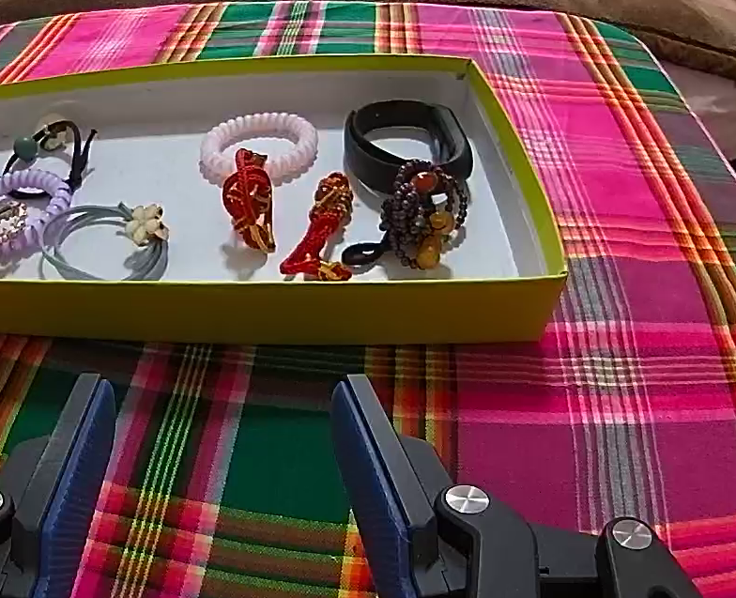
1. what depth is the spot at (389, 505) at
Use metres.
0.083
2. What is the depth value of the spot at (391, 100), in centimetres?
27.2
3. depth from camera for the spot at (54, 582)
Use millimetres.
65
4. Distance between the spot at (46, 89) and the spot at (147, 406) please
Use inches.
7.9
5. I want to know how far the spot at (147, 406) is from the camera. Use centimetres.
17.6
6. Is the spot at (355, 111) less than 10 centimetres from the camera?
No.
